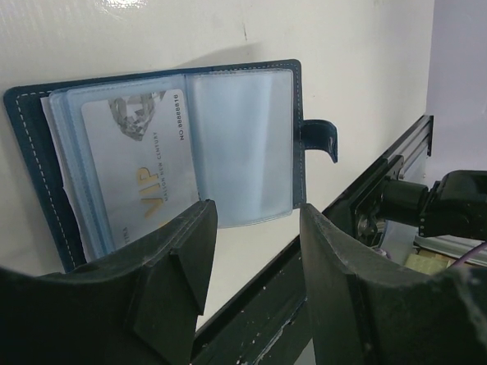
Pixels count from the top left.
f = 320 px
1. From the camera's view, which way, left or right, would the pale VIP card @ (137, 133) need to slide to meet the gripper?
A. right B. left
A.
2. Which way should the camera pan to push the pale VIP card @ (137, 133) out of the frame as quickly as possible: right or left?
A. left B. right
B.
